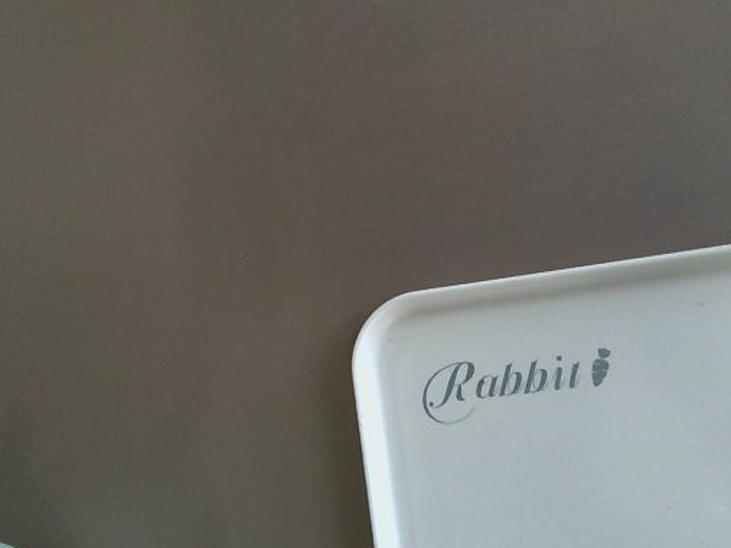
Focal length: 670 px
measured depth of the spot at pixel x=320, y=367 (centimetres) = 33.0
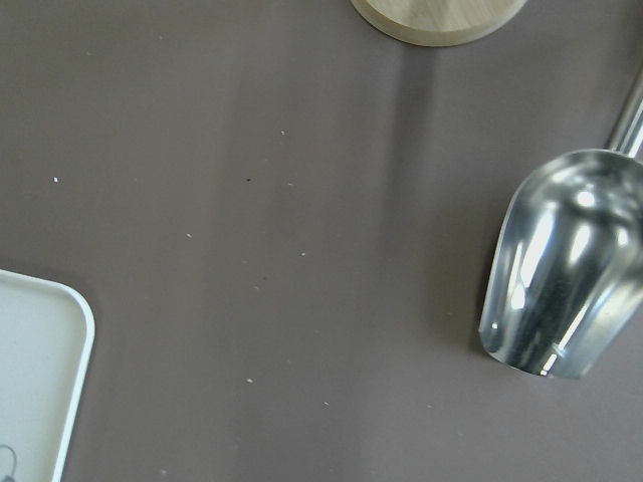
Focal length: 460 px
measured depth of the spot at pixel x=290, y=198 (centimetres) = 33.7
